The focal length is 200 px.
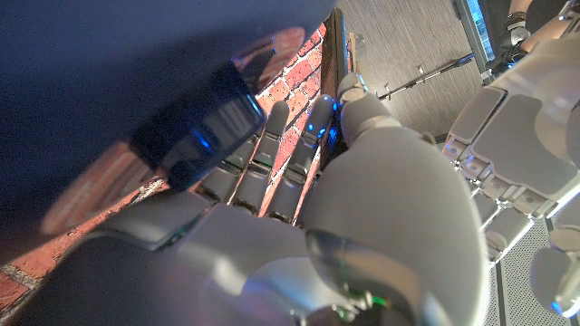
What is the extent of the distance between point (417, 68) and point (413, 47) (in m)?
0.15

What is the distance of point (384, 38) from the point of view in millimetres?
1669

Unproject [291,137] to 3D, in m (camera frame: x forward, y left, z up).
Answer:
(0.689, 0.007, 0.104)

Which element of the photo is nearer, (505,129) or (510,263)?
(505,129)

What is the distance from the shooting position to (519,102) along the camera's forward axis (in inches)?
6.05

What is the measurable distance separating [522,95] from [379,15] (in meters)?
1.88

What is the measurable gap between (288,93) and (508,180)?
65.3 cm

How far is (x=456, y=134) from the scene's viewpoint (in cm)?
18.4

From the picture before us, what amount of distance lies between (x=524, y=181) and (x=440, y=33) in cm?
186.4

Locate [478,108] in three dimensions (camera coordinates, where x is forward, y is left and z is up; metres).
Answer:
(0.173, -0.159, 0.049)

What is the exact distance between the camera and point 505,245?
151 millimetres

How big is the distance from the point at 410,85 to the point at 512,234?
1.95m

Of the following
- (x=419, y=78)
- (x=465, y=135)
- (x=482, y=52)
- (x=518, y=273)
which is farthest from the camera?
(x=419, y=78)

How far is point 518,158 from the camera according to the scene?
15.3cm

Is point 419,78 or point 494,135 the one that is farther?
point 419,78

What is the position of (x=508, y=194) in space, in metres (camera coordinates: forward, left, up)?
(0.159, -0.169, -0.018)

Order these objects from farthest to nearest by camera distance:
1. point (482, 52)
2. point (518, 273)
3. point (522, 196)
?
point (482, 52) > point (518, 273) > point (522, 196)

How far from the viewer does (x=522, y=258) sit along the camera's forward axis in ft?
3.33

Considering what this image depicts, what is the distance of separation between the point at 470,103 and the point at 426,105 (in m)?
1.96

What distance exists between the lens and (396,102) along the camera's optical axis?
1893 millimetres

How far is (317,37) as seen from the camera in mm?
898

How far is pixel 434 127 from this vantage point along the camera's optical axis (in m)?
1.85

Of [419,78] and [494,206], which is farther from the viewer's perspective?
[419,78]
